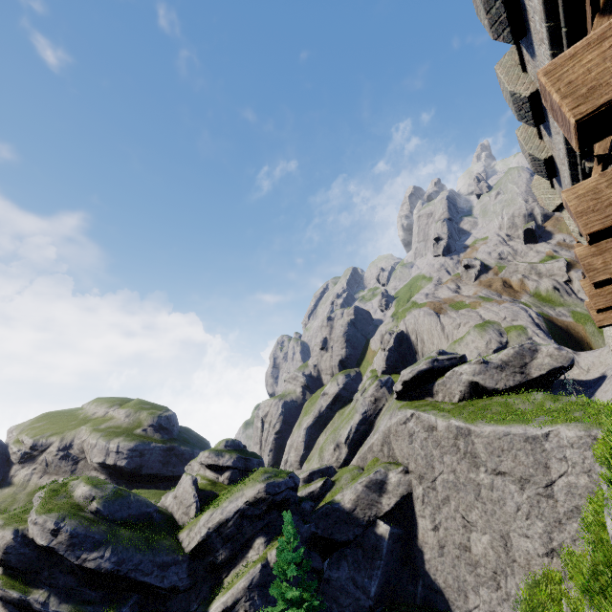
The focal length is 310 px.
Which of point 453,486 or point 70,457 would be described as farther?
point 70,457

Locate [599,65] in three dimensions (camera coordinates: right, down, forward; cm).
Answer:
(164, -135, 171)

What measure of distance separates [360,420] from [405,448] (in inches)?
565

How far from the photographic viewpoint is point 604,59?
1.70 metres

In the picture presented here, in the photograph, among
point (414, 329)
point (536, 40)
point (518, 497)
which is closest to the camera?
point (536, 40)

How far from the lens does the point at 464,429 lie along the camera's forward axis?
28.9m

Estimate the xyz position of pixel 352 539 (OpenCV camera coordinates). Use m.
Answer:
(4.83, 24.35, 31.88)

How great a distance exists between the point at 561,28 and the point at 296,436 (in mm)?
68635

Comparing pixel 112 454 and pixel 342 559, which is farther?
pixel 112 454

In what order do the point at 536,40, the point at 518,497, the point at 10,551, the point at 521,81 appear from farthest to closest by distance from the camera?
the point at 10,551 > the point at 518,497 > the point at 521,81 > the point at 536,40

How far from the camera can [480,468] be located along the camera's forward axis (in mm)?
26844

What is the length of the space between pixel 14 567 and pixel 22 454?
3477 cm

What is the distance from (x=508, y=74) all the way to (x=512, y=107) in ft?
3.28

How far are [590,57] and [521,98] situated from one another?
363 inches

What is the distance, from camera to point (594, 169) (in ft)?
21.6

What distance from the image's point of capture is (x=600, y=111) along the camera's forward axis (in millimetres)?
1670

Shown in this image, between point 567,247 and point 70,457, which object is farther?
point 567,247

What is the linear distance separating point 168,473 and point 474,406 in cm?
4878

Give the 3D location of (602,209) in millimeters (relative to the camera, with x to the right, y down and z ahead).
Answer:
(2663, -862, 2744)

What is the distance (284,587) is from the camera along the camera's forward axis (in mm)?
22438

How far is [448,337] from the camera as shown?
57.6 m

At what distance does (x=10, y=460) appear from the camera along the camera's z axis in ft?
181

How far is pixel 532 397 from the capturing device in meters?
30.2
